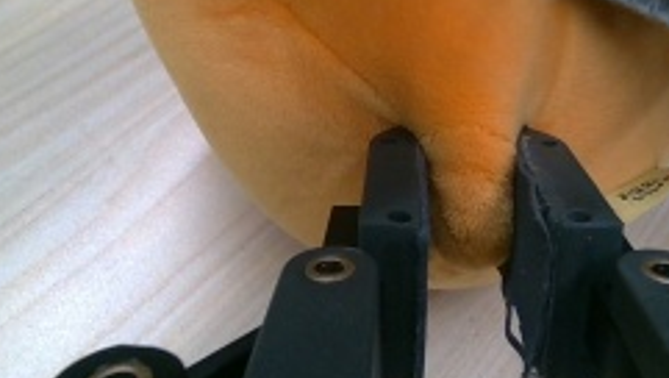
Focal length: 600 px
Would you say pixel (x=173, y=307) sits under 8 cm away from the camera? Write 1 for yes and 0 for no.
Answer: 0
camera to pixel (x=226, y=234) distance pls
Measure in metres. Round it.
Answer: 0.18 m
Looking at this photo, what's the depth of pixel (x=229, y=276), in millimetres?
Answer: 170 mm
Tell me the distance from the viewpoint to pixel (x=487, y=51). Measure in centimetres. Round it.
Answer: 9 cm
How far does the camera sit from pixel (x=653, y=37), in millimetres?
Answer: 91 mm
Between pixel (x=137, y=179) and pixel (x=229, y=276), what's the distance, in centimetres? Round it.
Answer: 4 cm
